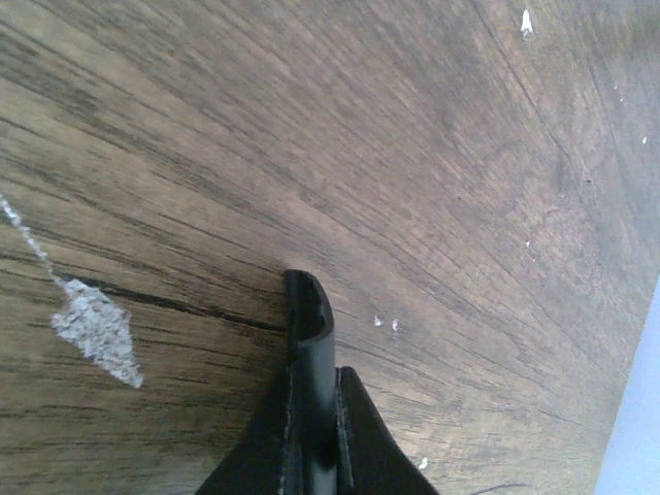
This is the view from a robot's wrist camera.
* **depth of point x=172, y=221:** 3.0 inches
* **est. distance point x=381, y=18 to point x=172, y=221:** 2.8 inches
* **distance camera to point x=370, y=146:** 4.2 inches
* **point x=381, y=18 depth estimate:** 4.0 inches
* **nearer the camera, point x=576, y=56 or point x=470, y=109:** point x=470, y=109
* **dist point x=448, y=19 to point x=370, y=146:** 1.9 inches
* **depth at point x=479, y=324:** 6.3 inches
